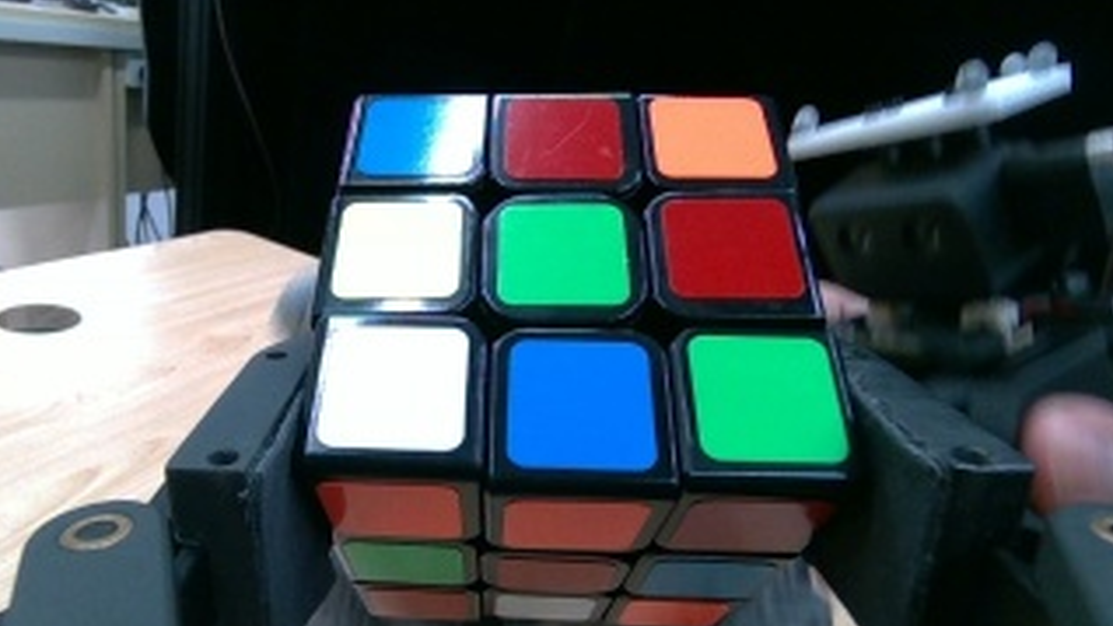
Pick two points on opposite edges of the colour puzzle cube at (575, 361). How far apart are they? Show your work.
Actual size ≈ 6.2 cm
Edges: (316, 361), (838, 361)
Size in the image = 838 - 316 = 522 px
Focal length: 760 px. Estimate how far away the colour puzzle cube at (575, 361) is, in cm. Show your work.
Distance from the camera = focal length * actual size / size in the image = 760 * 6.2 / 522 = 9.0 cm
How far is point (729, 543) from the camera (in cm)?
9.4
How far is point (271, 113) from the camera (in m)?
1.491
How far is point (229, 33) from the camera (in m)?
1.406
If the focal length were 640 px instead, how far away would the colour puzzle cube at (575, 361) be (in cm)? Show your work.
Distance from the camera = focal length * actual size / size in the image = 640 * 6.2 / 522 = 7.6 cm
